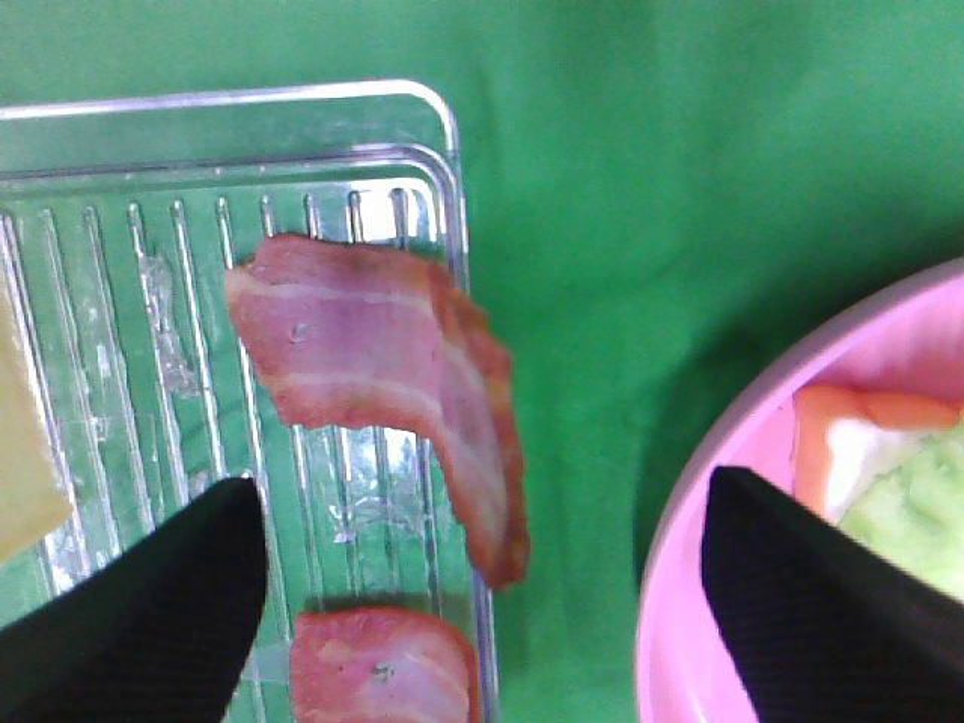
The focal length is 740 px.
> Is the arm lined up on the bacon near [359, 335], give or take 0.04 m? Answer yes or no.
yes
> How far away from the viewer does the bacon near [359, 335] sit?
0.186 m
